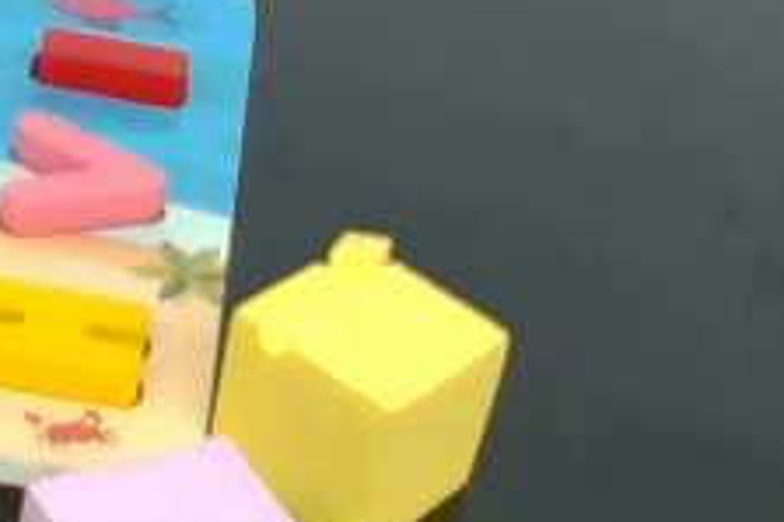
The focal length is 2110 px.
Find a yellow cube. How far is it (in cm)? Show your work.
Position in the image: (362, 369)
Opposite edges: (277, 285), (457, 490)
Size in pixels = √((457 - 277)² + (490 - 285)²) = 273 px
Actual size ≈ 4.4 cm
Distance from the camera = focal length × actual size / size in pixels = 2110 × 4.4 / 273 = 34.0 cm
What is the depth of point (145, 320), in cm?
34.2
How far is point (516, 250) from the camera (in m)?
0.40
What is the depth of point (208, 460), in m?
0.29
